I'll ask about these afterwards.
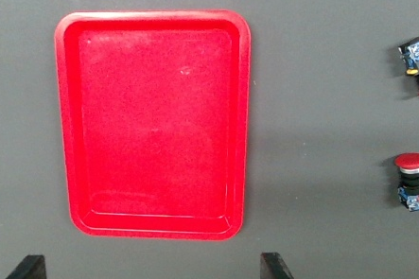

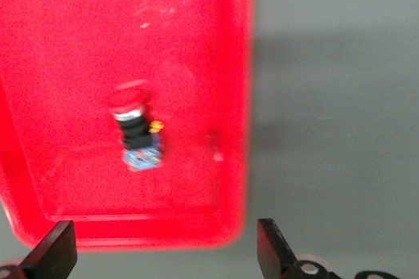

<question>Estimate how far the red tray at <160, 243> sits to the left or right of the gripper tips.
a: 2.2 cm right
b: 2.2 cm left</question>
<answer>b: 2.2 cm left</answer>
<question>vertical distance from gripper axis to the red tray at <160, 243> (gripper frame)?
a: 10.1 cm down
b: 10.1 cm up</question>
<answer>a: 10.1 cm down</answer>
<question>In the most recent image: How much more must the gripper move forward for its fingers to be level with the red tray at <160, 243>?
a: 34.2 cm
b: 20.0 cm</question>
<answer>b: 20.0 cm</answer>
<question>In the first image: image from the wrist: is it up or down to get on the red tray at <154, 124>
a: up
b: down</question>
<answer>a: up</answer>
